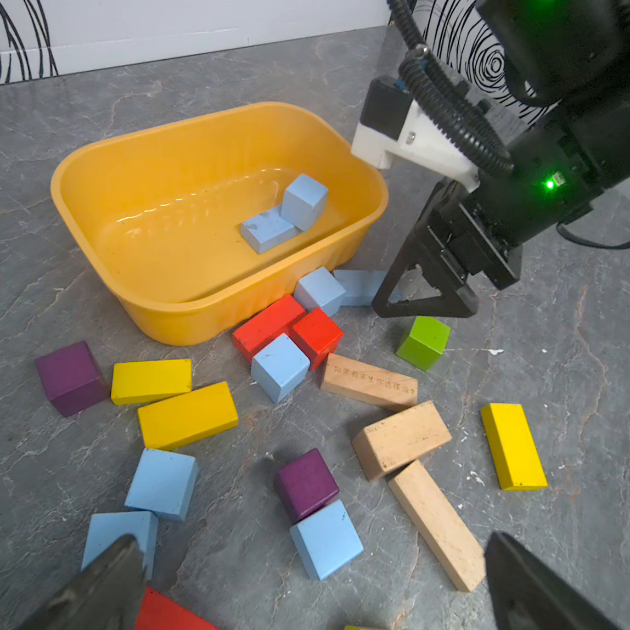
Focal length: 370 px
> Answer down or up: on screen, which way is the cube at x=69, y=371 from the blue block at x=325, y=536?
Up.
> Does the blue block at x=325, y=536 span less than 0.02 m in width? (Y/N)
N.
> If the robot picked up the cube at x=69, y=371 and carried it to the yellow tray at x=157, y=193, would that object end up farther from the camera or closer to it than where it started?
Farther.
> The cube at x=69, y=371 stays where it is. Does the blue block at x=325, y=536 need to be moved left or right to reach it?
Left.
